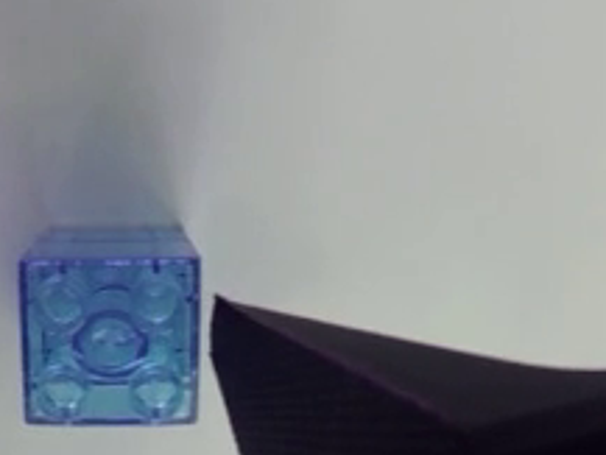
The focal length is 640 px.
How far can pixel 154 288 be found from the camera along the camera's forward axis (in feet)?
0.38

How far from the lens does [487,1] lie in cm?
15.8

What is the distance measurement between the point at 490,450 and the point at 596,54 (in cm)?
14.9

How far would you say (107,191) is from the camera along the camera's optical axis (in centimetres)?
13.8

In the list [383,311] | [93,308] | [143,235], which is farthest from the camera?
[383,311]

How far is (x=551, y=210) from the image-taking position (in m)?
0.17

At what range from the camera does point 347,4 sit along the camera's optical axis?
0.486 ft

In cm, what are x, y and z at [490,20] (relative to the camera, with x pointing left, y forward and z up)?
(-5.3, 15.9, 5.1)

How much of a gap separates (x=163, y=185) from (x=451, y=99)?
0.07 meters

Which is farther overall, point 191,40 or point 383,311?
point 383,311

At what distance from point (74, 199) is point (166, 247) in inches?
1.02

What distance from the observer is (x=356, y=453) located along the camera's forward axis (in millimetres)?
79

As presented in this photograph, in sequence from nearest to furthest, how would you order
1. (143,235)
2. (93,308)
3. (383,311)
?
(93,308)
(143,235)
(383,311)

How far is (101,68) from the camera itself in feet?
0.44

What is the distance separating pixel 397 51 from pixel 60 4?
8.2 centimetres

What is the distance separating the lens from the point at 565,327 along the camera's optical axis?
0.18m

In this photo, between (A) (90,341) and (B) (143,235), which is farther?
(B) (143,235)

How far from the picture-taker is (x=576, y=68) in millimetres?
168

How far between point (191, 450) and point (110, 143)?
7.8 cm

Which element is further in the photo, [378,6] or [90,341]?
[378,6]

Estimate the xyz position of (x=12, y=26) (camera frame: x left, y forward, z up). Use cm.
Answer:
(6.4, 12.8, 4.6)

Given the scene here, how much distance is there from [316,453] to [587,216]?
4.81 inches

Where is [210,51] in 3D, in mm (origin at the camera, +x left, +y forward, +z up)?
(20, 141, 40)
